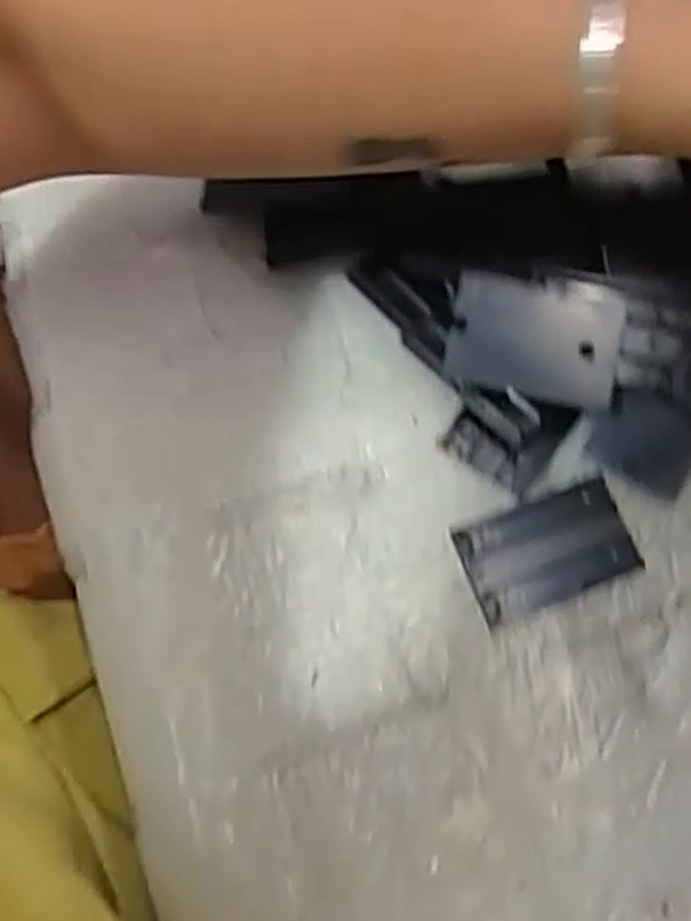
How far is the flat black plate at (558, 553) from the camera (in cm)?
31.3
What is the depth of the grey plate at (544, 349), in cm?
31.4
